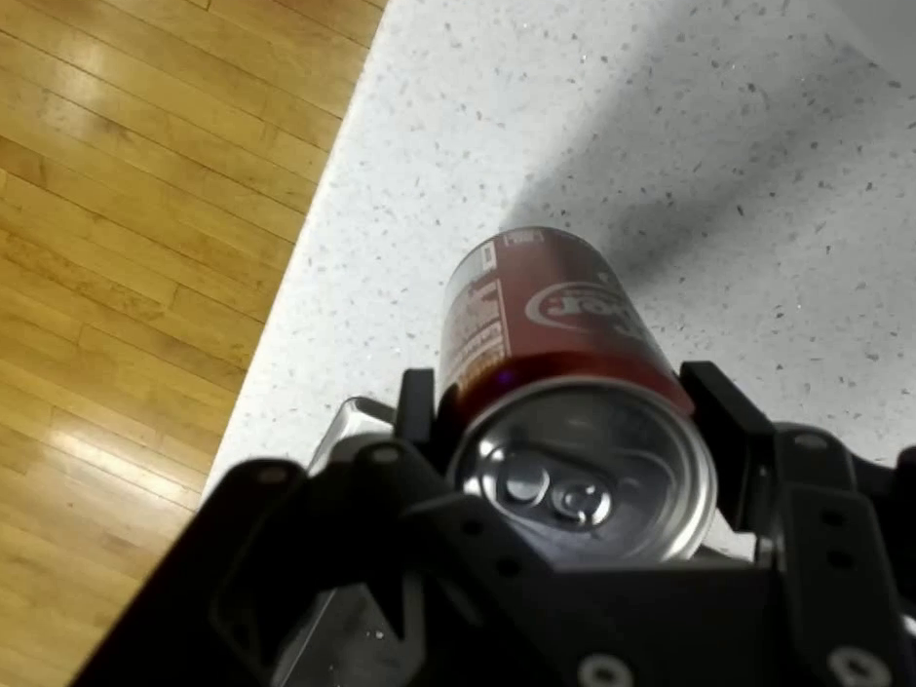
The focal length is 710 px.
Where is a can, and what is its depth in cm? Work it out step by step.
Position in the image: (583, 456)
Endpoints: (452, 409), (680, 386)
Apparent size = sqrt((680 - 452)^2 + (409 - 386)^2) = 229 px
Physical size: about 4.5 cm
Distance from the camera = focal length * physical size / apparent size = 710 * 4.5 / 229 = 14.0 cm
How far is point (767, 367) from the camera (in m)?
0.262
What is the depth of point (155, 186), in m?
1.205
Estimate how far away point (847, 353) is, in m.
0.254
